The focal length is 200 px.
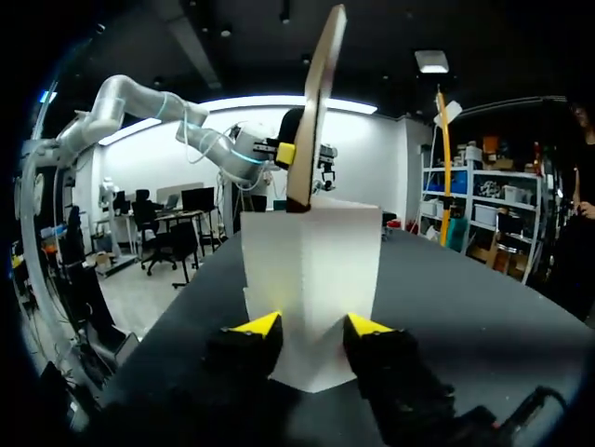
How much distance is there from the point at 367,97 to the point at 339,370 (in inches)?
160.03

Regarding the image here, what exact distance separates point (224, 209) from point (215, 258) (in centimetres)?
155.2

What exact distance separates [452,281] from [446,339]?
0.624 ft

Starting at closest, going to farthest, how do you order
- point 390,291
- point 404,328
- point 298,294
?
point 298,294, point 404,328, point 390,291

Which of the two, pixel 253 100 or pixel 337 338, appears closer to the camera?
pixel 337 338

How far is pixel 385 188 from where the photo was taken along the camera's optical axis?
344.7 centimetres

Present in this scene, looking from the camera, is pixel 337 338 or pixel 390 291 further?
pixel 390 291

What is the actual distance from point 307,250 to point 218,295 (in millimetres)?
228

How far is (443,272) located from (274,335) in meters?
0.404

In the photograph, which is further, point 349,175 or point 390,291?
point 349,175

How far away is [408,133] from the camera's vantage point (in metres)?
2.994

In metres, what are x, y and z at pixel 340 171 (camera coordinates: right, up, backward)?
(0.516, 1.186, -3.261)

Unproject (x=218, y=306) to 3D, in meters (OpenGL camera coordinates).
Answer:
(-0.127, -0.092, -0.233)

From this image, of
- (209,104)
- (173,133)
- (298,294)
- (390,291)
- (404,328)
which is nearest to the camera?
(298,294)

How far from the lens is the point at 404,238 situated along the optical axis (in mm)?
658

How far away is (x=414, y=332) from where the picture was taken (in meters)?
0.187

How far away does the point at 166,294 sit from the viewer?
1.480 meters

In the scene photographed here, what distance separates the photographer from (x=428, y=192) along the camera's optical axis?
288.7 centimetres

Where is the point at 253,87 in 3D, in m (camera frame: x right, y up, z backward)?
(-1.058, 2.770, -2.632)

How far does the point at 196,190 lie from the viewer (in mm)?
1662

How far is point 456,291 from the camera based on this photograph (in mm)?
270

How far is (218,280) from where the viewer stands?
307mm

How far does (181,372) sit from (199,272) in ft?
0.808
